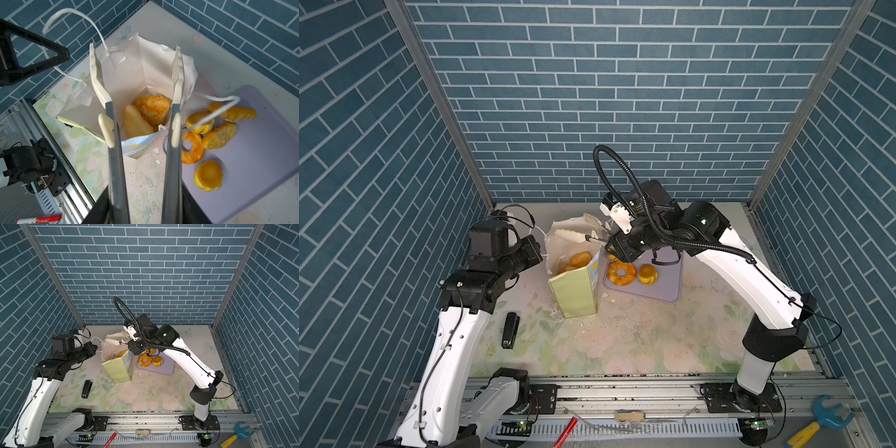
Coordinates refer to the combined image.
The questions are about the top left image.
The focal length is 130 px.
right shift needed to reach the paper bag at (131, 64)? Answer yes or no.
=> No
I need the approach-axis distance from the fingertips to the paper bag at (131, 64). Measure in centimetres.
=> 22.4
